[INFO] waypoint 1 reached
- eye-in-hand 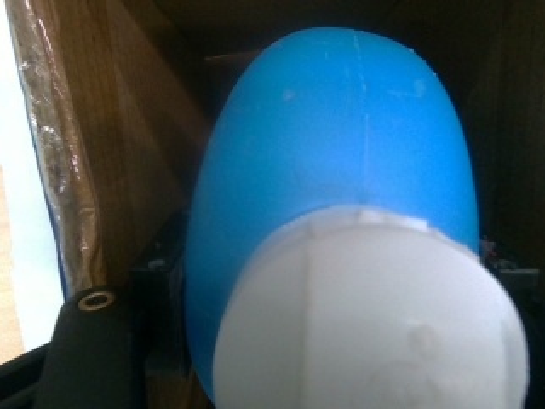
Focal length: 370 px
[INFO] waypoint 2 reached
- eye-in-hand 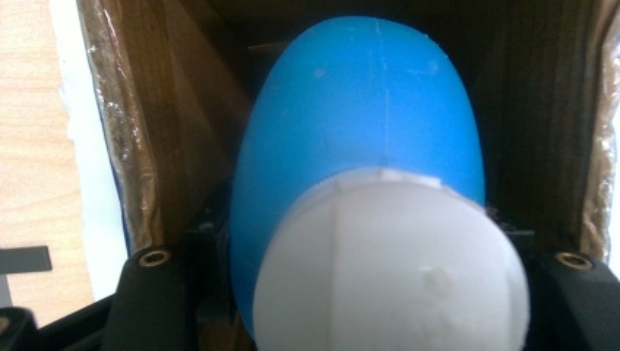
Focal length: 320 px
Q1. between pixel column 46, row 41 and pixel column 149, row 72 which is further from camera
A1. pixel column 46, row 41

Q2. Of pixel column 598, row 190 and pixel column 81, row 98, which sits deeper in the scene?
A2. pixel column 81, row 98

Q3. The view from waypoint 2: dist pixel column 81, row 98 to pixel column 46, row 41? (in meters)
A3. around 0.052 meters

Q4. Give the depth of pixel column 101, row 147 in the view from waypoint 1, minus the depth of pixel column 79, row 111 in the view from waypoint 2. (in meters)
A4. -0.156 meters

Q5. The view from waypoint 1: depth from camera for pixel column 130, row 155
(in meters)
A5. around 0.082 meters

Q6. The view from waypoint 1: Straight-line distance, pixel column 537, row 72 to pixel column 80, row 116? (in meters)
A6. around 0.090 meters

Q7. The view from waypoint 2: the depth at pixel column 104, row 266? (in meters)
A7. around 0.246 meters

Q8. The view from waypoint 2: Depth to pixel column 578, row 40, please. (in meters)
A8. around 0.064 meters

